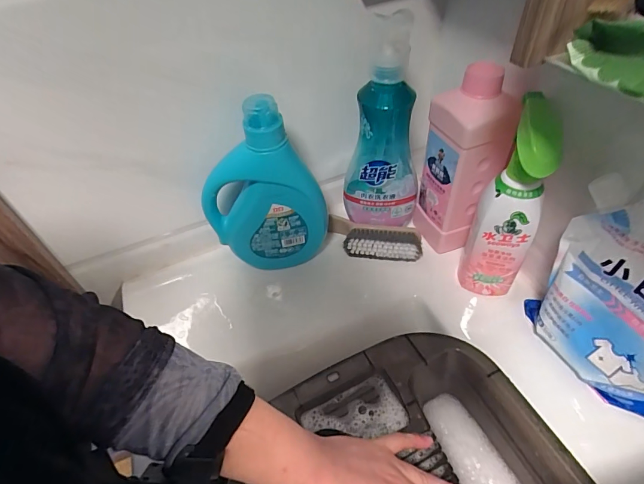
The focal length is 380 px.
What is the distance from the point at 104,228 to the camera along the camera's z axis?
0.51m

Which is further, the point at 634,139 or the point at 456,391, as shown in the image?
the point at 456,391

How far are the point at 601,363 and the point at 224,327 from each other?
0.50 metres

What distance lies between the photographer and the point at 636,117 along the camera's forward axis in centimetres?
35.3

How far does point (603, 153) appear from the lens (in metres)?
0.39

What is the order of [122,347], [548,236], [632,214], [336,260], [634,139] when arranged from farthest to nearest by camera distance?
[336,260], [548,236], [634,139], [632,214], [122,347]

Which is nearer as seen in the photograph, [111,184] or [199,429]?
[199,429]

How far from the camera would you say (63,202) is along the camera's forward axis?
0.46 meters

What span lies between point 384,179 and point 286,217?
0.14m

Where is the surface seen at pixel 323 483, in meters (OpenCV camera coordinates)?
(0.001, 0.197, 0.309)

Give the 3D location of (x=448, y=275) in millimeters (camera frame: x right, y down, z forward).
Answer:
(182, 48, 544)

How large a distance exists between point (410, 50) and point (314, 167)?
21.4 centimetres

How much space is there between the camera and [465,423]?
17.52 inches

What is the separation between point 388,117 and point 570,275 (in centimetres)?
25.6

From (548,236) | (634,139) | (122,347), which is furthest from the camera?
(548,236)

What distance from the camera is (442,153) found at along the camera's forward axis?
0.45 metres

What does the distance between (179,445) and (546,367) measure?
1.285ft

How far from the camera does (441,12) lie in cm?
48.6

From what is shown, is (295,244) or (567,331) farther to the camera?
(295,244)

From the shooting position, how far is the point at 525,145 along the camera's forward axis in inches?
13.87

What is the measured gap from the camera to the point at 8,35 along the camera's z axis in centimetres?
33.8

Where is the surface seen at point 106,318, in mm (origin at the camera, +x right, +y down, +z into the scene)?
(-157, 55, 276)

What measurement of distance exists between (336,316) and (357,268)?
0.09 metres
